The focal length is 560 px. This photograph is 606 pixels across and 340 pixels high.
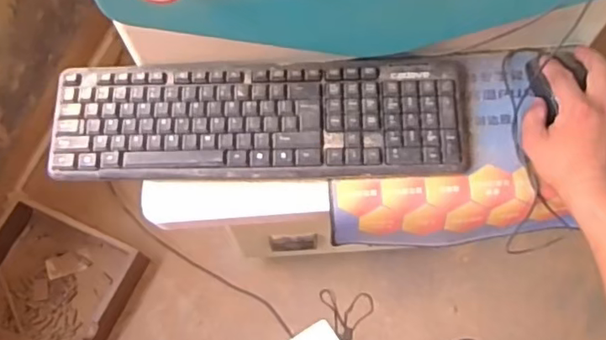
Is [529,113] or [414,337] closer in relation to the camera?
[529,113]

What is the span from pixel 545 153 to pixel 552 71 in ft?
0.282

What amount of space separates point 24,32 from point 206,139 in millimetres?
1438

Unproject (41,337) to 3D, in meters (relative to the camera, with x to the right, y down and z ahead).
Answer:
(-0.737, 0.475, 1.553)

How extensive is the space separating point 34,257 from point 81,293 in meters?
0.195

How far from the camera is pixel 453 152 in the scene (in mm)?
580

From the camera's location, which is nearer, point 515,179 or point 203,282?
point 515,179

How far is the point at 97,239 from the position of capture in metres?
1.613

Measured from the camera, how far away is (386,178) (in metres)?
0.587

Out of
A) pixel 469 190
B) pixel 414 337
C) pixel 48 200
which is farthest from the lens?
pixel 48 200

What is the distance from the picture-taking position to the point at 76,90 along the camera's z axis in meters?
0.625

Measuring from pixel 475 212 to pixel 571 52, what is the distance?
204 millimetres

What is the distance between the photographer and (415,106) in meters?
0.600

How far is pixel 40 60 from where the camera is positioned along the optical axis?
1846 millimetres

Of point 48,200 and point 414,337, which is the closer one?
point 414,337

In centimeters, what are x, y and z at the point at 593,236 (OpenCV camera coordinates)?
(26.2, 6.1, 50.3)

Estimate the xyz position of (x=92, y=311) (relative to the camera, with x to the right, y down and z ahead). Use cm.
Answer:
(-59.7, 40.5, 156.4)

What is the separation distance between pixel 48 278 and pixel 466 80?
1.407 meters

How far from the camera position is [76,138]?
1.983ft

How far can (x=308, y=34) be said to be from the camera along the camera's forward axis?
0.602 metres

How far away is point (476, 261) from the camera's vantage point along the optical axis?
1.534 metres

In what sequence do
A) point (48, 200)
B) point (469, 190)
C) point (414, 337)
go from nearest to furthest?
point (469, 190) → point (414, 337) → point (48, 200)

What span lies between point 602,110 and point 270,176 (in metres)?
0.332
